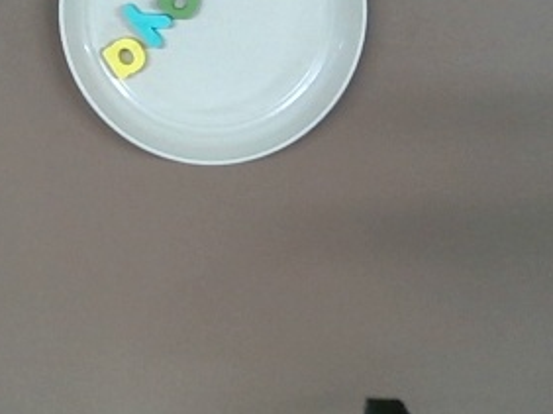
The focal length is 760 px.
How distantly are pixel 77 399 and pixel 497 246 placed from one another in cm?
34.4

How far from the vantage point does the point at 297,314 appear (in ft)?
1.945

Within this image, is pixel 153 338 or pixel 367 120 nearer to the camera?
pixel 367 120

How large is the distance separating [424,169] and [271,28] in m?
0.152

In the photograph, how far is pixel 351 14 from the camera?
0.493 meters

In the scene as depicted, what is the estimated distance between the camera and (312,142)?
21.34 inches

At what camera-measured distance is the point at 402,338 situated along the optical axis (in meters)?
0.608

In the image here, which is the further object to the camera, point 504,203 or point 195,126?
point 504,203

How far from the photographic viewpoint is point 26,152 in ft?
1.721

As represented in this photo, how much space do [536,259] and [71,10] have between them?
1.258 ft

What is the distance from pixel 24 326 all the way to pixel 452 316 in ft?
1.073

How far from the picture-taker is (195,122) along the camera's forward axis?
0.521m

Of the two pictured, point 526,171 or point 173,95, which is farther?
point 526,171

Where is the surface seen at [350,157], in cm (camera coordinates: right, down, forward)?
(5.1, -3.6, 54.9)

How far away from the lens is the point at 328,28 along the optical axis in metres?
0.502

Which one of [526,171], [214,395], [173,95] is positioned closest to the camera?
[173,95]

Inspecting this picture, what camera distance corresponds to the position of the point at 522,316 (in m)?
0.610

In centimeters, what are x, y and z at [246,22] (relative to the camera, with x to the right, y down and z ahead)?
(-2.1, -12.4, 50.2)

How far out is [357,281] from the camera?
58.6 cm

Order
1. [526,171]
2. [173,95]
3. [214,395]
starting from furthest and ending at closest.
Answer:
[214,395] > [526,171] > [173,95]

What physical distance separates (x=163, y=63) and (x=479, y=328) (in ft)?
1.037

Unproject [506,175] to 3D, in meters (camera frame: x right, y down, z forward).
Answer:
(0.165, -0.024, 0.566)

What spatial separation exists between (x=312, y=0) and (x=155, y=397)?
0.330 m
